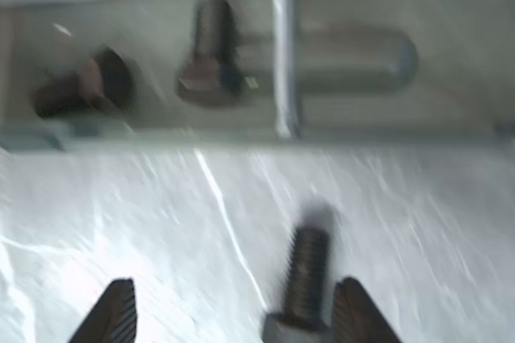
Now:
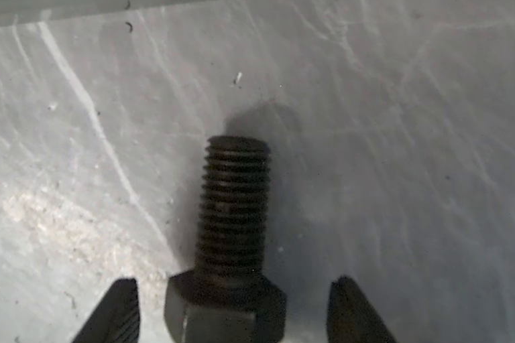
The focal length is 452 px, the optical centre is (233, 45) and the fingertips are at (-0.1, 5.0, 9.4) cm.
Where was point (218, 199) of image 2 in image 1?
[299, 264]
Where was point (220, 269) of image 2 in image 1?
[300, 304]
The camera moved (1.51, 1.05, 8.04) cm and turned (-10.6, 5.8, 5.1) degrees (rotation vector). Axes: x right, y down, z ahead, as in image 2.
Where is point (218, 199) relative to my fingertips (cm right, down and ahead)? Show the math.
In image 1: (299, 264)
Lens distortion: small
Corrected for the turn = (299, 264) rotated by (10.6, -5.8, -5.1) degrees = (264, 162)
Shift in x = 264 - 218 = 46 px
Pixels from centre = 264 - 233 = 31 px
Depth = (focal length * move right - pixels from centre * move ahead) / shift = (452 * 1.51 - 31 * 8.04) / 46 = (682.52 - 249.24) / 46 = 433.28 / 46 = 9.4 cm
Right of the camera: about -0.3 cm
Down from the camera: about 3.0 cm
Offset = (right, down, depth) - fingertips = (-0.3, 3.0, 9.4) - (-0.1, 5.0, 9.4) = (-0.2, -2.0, 0.0) cm
Between the fingers? no
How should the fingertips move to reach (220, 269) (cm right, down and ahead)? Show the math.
In image 1: (300, 304)
Lens distortion: small, but non-square pixels can throw off triangulation
Depth by eye: about 9.4 cm
Right of the camera: about -0.3 cm
Down from the camera: about 4.4 cm
Offset = (right, down, depth) - fingertips = (-0.3, 4.4, 9.4) - (-0.1, 5.0, 9.4) = (-0.2, -0.6, 0.0) cm
Between the fingers? yes
